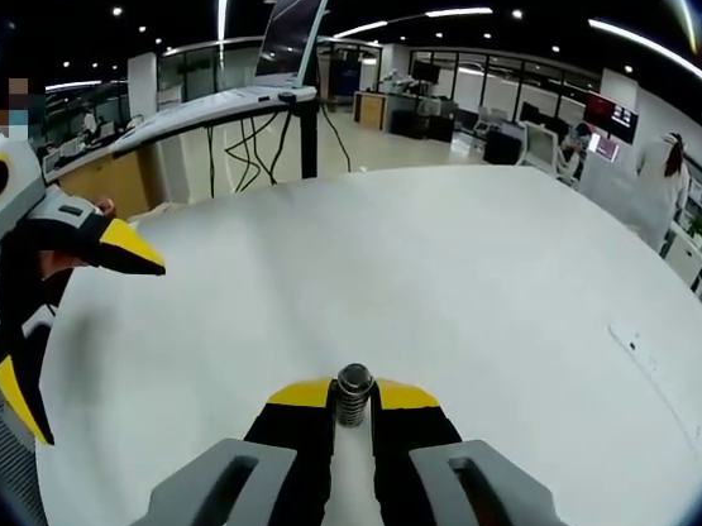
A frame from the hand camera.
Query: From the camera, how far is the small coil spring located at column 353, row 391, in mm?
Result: 110 mm
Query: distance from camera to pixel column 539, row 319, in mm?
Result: 207 mm
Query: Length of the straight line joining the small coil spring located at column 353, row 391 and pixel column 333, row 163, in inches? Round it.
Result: 124 in
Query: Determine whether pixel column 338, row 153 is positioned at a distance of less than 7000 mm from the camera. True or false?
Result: True
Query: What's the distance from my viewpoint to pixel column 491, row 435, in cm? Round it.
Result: 13 cm
